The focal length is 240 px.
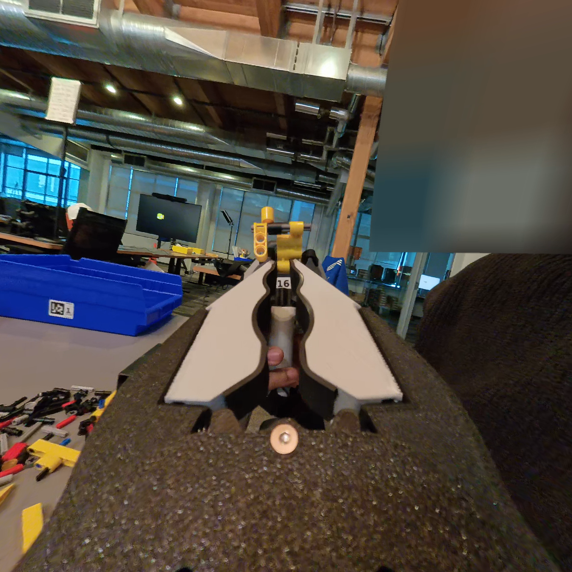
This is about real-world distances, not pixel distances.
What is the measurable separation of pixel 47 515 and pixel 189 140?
18.480 feet

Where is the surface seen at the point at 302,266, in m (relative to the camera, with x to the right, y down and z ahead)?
(0.009, -0.010, 0.124)

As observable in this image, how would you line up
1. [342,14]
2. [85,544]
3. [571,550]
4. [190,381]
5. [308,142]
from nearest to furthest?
[85,544] → [190,381] → [571,550] → [342,14] → [308,142]

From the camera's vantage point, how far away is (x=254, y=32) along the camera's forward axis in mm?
2625

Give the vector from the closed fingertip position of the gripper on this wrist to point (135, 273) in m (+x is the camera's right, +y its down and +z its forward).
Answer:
(-0.389, -0.017, 0.469)

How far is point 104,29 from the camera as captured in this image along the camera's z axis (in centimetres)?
213.2

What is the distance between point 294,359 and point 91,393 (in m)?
0.247

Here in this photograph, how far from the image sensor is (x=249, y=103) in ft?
12.202

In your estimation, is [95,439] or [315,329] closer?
[95,439]

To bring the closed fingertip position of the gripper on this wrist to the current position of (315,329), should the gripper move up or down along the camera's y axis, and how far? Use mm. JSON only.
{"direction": "down", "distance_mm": 30}

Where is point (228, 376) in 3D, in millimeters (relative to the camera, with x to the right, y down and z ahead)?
(-17, 26, 69)

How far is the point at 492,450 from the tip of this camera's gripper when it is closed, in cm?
22.5

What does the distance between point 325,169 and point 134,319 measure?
15.902 feet

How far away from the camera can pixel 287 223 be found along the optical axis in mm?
142

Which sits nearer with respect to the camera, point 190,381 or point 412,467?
point 412,467

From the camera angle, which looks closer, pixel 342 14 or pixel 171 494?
pixel 171 494

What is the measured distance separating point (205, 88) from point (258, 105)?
2.593 feet

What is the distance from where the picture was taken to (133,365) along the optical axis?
9.84 inches

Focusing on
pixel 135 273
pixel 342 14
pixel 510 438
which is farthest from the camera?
pixel 342 14

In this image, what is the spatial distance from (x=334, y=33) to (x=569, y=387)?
3.646 meters

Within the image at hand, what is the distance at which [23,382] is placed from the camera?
277 millimetres

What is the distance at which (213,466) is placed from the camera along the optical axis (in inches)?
1.87

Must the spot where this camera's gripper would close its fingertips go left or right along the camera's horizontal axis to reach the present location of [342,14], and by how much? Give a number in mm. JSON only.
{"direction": "right", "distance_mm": 546}

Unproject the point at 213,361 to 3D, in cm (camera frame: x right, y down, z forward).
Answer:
(-2.2, 2.3, 7.4)

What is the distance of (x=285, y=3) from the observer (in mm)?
2408

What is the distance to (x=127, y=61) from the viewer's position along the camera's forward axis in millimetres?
2452

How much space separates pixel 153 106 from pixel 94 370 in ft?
18.822
